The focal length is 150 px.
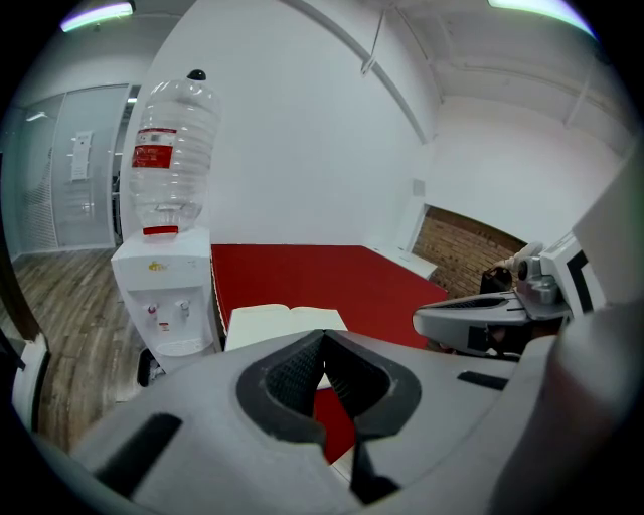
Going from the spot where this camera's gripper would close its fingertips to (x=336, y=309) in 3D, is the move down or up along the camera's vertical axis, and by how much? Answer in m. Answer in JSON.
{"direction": "down", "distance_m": 0.112}

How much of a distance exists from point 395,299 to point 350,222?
0.710 m

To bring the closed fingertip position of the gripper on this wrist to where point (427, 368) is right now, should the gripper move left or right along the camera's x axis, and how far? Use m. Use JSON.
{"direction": "right", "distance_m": 0.036}

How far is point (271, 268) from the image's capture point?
59.0 cm

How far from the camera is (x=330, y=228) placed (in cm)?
105.1

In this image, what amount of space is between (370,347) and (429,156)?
7.700 ft

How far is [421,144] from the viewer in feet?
4.464

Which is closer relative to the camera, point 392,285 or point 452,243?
point 392,285

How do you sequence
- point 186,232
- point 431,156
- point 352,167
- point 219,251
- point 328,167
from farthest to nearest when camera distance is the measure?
point 431,156 → point 352,167 → point 328,167 → point 219,251 → point 186,232

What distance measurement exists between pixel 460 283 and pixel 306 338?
223.8 centimetres

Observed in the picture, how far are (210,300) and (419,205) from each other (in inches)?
85.22

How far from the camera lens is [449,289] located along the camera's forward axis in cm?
158.3

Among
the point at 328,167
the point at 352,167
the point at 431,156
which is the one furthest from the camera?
the point at 431,156

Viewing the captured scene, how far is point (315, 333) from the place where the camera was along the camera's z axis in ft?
0.330

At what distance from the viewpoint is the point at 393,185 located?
4.375ft

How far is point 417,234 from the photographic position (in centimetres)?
184.8

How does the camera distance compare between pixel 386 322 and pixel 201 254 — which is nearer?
pixel 201 254

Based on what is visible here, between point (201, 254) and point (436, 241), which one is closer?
point (201, 254)

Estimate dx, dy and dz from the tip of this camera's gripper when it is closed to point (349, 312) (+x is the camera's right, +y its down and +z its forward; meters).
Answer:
(0.084, 0.125, 0.355)

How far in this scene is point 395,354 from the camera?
2.42 inches

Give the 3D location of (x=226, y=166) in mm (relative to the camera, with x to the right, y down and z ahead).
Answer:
(-391, -376, 520)

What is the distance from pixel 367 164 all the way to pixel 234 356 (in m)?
1.272

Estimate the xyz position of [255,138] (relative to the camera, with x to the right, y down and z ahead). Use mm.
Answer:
(-286, -516, 533)

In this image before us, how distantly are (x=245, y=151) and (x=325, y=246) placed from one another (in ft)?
2.415

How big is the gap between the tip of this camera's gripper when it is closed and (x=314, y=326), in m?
0.284

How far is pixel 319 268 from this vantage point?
0.712 metres

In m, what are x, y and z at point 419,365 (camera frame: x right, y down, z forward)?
(0.042, 0.047, 0.050)
